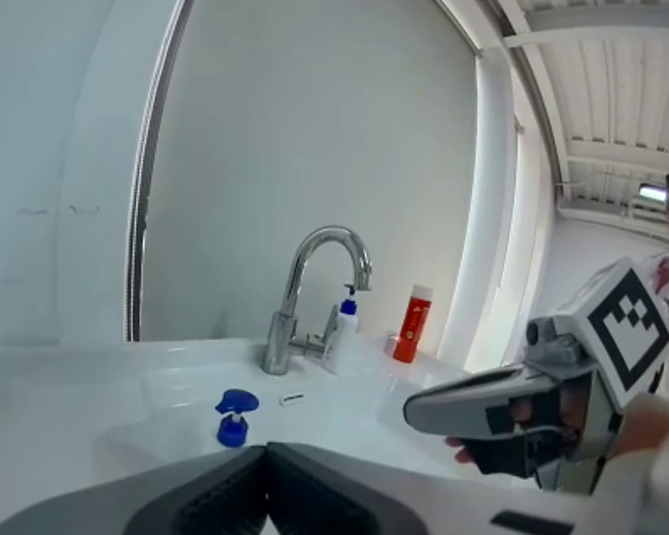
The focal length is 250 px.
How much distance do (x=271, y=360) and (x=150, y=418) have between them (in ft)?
0.718

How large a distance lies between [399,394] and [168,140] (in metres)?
0.729

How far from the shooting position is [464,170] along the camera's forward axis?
1385 millimetres

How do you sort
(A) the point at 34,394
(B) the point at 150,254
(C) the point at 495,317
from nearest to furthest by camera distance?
(A) the point at 34,394, (B) the point at 150,254, (C) the point at 495,317

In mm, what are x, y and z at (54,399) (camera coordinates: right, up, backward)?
(-321, -143, -153)

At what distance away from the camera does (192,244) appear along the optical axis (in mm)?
470

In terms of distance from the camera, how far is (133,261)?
15.30 inches

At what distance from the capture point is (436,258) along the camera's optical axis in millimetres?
1236

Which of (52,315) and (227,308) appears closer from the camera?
(52,315)

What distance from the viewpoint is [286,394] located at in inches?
14.42

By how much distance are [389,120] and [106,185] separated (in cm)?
89.0

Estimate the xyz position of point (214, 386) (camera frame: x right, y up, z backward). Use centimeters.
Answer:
(-16.9, -17.0, -30.9)

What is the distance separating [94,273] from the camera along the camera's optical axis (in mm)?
240

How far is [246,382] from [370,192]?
69.5 cm

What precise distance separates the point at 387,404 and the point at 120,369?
546 millimetres

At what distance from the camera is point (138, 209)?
0.390 meters

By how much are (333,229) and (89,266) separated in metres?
0.333

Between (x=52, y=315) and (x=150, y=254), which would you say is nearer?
(x=52, y=315)

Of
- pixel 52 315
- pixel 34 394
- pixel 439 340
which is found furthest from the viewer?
pixel 439 340

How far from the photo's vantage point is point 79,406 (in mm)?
165

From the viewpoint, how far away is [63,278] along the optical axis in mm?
209

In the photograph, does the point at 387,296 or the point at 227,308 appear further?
the point at 387,296

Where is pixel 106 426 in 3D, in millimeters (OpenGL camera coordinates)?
(-233, -162, -161)
